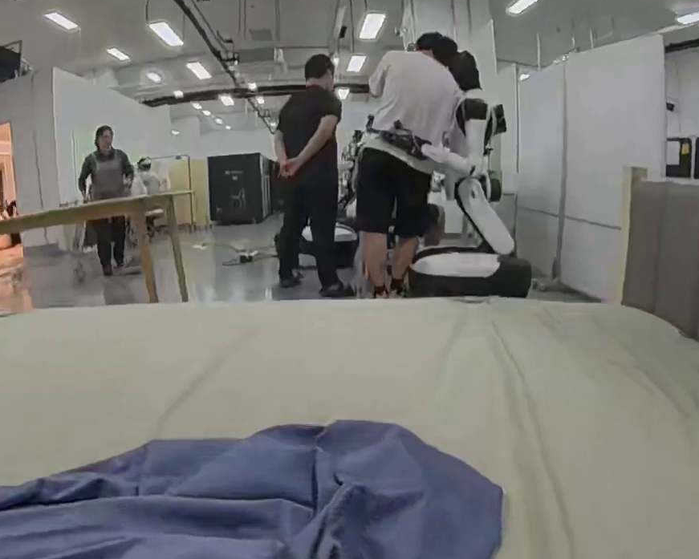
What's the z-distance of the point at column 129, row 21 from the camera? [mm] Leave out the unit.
6220

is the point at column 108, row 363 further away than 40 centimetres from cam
yes

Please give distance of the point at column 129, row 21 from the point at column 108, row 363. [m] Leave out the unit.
7.74

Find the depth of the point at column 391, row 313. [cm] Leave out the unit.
99

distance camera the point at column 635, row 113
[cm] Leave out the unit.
237

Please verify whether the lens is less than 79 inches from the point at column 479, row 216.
no

